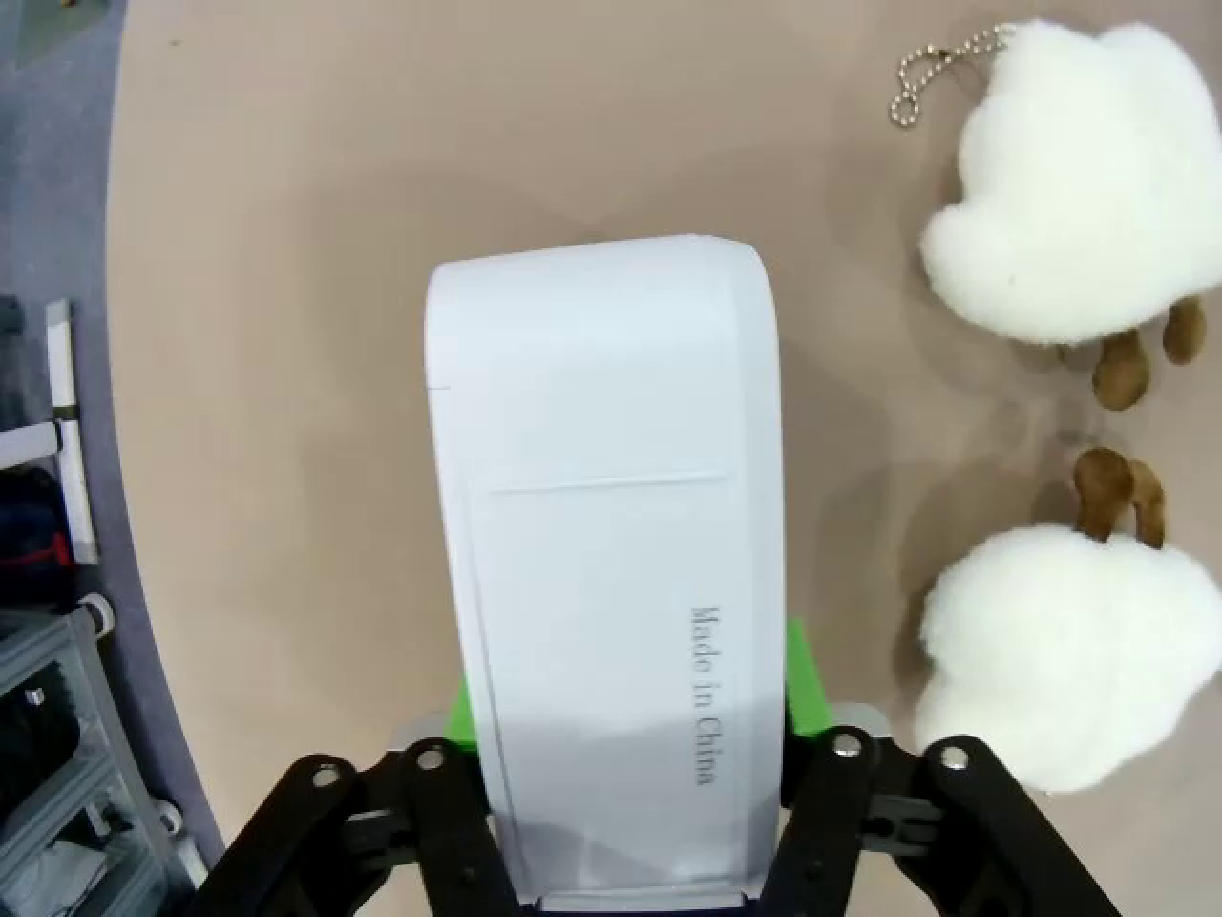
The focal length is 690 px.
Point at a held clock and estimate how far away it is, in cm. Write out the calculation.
Location: (602, 516)
Endpoints: (453, 593), (784, 563)
Span in the image = √((784 - 453)² + (593 - 563)²) = 332 px
Actual span ≈ 4.7 cm
Distance from the camera = focal length · actual span / span in the image = 690 · 4.7 / 332 = 9.8 cm
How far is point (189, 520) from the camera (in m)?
0.16
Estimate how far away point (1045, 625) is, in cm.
13.3
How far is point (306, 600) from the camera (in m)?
0.17
